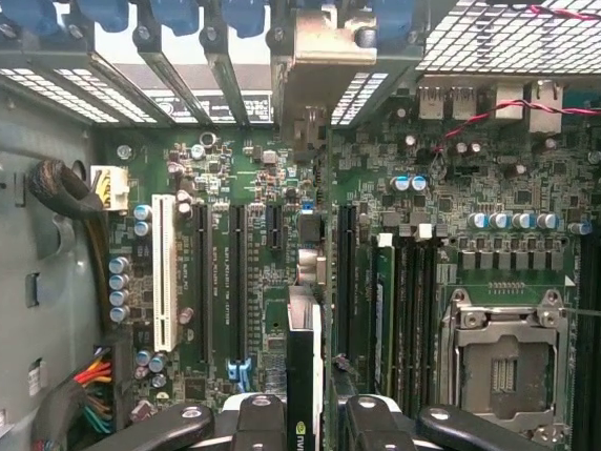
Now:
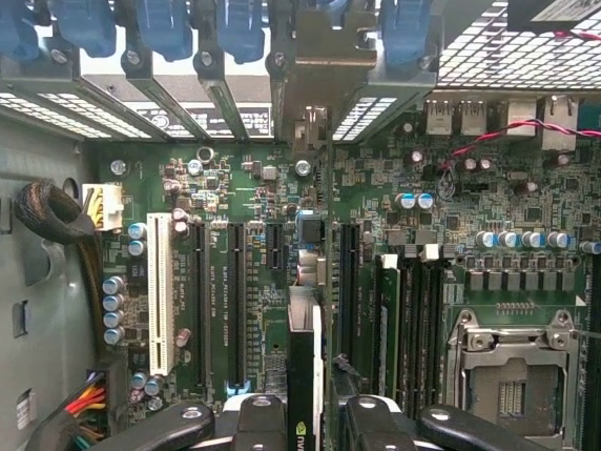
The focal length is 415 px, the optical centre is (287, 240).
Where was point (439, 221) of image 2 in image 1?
[432, 203]
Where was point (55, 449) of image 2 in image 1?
[64, 415]
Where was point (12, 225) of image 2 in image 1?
[25, 199]
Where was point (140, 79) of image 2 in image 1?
[150, 53]
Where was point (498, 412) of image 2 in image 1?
[491, 389]
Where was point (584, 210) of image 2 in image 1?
[572, 193]
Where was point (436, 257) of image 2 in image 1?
[429, 236]
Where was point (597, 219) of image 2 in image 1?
[584, 201]
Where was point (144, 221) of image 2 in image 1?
[149, 203]
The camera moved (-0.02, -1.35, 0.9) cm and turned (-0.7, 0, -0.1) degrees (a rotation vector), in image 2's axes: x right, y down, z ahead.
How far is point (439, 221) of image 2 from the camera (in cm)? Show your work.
Match in image 1: (432, 203)
Lens distortion: small
Corrected for the turn = (432, 203) rotated by (0.7, 0, 0.1) degrees = (432, 198)
Parallax in y = 198 - 221 = -23 px
Pixels from centre = 198 - 240 = -42 px
Depth = (focal length · move down - pixels from centre · move ahead) / parallax = (415 · (-1.35) - (-42) · 0.9) / (-23) = (-560.25 - (-37.8)) / (-23) = -522.45 / (-23) = 22.7 cm
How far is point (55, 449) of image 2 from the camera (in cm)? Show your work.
Match in image 1: (64, 415)
Lens distortion: small
Corrected for the turn = (64, 415) rotated by (0.7, 0, 0.1) degrees = (65, 409)
Parallax in y = 409 - 449 = -40 px
Pixels from centre = 409 - 240 = 169 px
Depth = (focal length · move down - pixels from centre · move ahead) / parallax = (415 · (-1.35) - 169 · 0.9) / (-40) = (-560.25 - 152.1) / (-40) = -712.35 / (-40) = 17.8 cm
